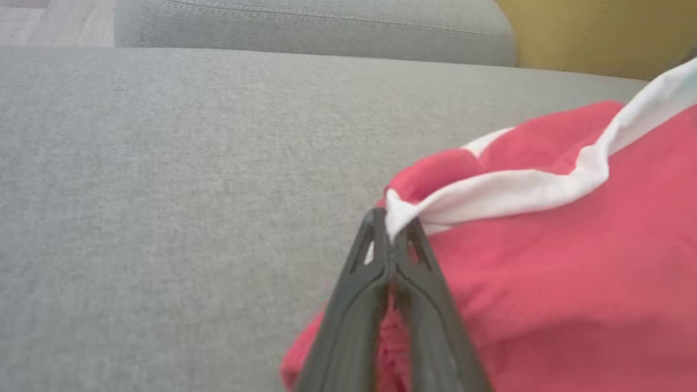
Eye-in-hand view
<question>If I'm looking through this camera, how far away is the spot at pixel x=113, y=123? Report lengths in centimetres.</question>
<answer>Around 20.4 cm.</answer>
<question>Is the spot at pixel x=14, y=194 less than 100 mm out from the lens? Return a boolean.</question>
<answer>false</answer>
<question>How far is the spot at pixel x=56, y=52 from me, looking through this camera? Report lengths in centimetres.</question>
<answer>Estimated at 24.5 cm.</answer>
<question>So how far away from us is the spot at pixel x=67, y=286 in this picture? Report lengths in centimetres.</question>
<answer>14.5 cm.</answer>
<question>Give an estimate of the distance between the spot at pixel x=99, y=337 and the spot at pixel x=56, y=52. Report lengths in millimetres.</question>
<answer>It's about 209 mm.</answer>
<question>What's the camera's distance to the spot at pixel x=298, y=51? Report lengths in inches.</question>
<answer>Maybe 16.9 in.</answer>
